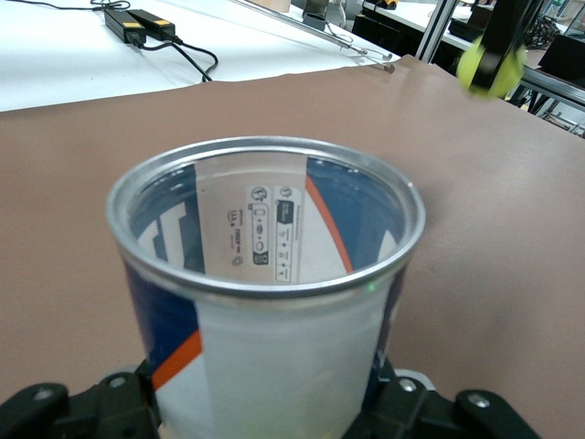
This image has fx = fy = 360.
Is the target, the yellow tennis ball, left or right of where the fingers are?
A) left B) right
B) right

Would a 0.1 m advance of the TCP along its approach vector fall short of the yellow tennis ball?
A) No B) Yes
B) Yes

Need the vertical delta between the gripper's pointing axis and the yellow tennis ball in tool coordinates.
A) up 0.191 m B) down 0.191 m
A) up 0.191 m

